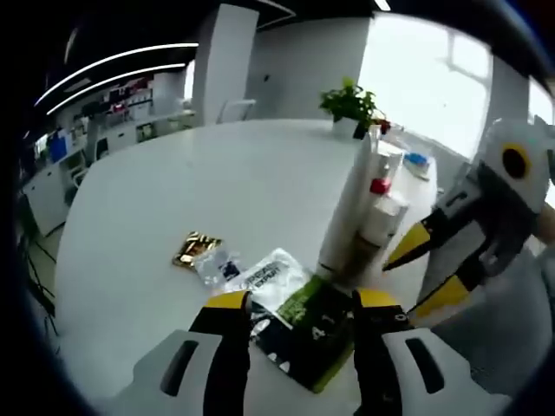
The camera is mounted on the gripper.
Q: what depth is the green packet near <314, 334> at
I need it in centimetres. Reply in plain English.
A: Estimated at 16 cm.
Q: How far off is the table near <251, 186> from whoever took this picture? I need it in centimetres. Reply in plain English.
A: Approximately 39 cm.
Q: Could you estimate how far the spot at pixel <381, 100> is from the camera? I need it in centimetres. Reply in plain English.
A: I'd estimate 179 cm.
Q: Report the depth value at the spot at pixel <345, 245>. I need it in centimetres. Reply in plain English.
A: That's 18 cm.
